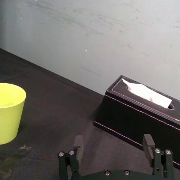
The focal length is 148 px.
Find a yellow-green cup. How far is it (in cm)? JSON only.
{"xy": [1, 113], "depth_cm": 19.3}
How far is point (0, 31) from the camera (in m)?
0.848
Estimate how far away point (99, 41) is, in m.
0.677
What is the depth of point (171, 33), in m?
0.570
